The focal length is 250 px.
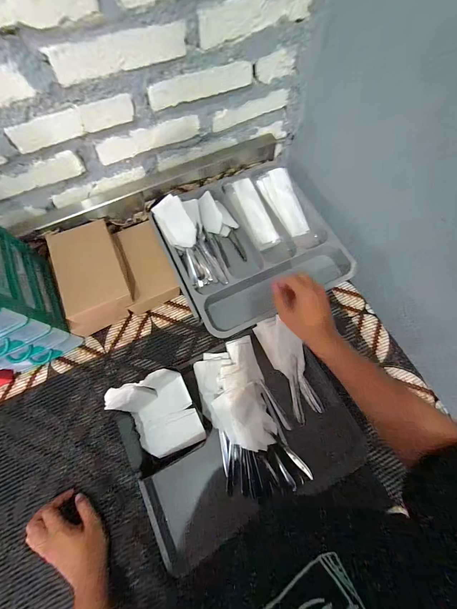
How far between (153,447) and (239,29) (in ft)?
2.24

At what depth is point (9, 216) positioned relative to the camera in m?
0.49

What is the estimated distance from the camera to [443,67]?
0.34 metres

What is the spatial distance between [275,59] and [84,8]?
1.013ft

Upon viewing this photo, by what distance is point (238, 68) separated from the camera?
1.438 ft

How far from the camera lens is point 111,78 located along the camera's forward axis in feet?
1.25

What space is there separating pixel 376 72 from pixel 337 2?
4.63 inches

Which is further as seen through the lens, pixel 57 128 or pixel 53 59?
pixel 57 128

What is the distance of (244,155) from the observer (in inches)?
23.57

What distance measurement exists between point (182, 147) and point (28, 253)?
0.36 metres

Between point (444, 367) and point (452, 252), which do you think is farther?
point (444, 367)

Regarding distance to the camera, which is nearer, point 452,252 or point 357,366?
point 357,366

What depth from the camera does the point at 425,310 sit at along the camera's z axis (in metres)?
0.51

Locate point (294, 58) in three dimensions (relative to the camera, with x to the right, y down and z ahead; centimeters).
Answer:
(12.1, -45.1, 46.5)

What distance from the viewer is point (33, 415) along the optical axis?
1.537 feet

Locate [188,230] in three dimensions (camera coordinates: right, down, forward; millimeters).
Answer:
(-78, -146, 501)

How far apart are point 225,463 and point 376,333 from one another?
37.2 cm

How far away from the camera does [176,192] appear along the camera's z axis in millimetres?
556

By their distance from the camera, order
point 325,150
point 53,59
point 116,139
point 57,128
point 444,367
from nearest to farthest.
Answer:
point 53,59, point 57,128, point 116,139, point 444,367, point 325,150

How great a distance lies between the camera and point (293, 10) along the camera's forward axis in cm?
40.8

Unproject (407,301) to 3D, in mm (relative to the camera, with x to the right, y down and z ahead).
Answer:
(383, -6, 543)

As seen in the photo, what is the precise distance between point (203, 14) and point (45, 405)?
685 mm

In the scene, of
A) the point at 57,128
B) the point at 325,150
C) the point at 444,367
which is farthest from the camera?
the point at 325,150
